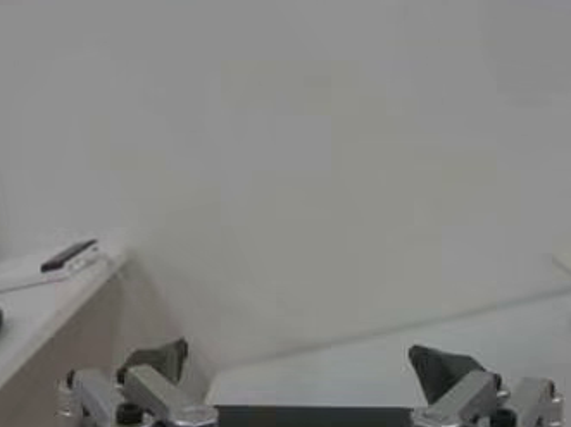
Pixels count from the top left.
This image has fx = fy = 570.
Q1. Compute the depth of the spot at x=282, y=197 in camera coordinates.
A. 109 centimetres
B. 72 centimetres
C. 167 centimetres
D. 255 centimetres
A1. B

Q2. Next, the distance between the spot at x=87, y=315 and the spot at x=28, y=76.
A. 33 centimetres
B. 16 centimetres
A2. A

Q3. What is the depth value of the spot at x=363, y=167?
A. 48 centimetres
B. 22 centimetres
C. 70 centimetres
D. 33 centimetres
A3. C

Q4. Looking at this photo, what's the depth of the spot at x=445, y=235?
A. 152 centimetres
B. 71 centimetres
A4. B

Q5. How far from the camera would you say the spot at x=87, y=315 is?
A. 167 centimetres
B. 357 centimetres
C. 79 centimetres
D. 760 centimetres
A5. C

